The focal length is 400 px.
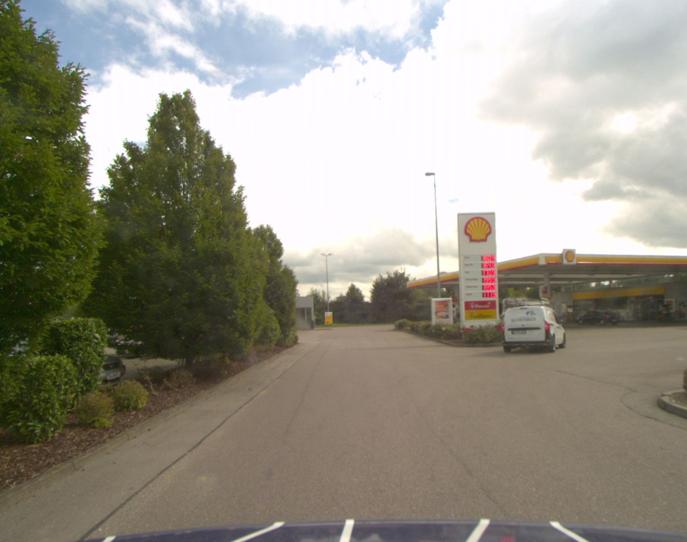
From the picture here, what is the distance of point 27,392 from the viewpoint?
13.8 ft

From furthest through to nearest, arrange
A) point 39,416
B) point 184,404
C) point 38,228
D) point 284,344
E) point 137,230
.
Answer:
point 284,344, point 137,230, point 184,404, point 39,416, point 38,228

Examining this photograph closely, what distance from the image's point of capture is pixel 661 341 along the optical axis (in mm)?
18827

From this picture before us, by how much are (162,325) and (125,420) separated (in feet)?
8.57

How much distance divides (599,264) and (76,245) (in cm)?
3475

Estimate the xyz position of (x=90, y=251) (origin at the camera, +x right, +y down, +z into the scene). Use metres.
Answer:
(-2.49, -0.17, 4.04)

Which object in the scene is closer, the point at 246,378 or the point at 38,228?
the point at 38,228

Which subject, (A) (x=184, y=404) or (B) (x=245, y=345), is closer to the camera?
(A) (x=184, y=404)

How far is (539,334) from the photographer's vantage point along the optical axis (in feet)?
46.8

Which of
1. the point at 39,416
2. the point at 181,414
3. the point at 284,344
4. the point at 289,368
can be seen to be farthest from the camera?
the point at 284,344

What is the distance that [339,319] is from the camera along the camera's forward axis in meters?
71.0

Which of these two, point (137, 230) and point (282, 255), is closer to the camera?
point (137, 230)

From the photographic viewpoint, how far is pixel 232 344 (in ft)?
29.0

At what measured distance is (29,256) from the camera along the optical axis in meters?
3.17

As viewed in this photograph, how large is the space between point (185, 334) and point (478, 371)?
25.8ft

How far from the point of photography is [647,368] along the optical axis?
34.7 feet

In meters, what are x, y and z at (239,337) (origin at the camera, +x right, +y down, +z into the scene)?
(-2.38, 1.53, 9.04)

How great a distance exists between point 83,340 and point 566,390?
900 centimetres

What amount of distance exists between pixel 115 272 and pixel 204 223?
7.01 ft

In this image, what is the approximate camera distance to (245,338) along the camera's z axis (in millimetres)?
9236

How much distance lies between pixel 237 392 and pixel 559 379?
7.70m

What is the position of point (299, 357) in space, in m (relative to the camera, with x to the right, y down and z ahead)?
(-1.79, 3.57, 16.02)

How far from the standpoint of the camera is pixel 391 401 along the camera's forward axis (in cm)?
741
